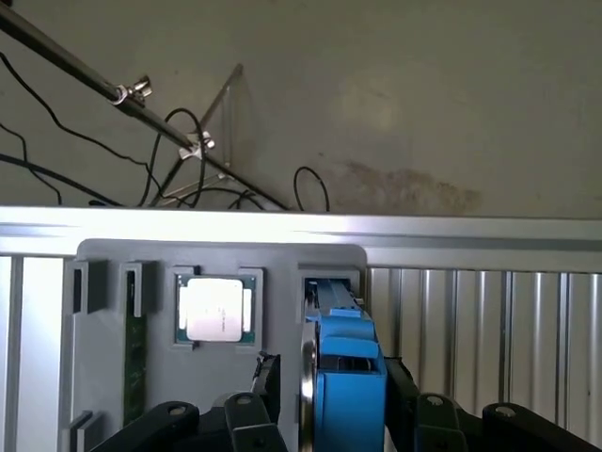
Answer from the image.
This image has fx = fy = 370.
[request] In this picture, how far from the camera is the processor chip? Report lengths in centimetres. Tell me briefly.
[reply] It's about 24.8cm away.
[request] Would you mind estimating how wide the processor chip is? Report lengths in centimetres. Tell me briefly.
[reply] Around 5.4cm, I'd say.
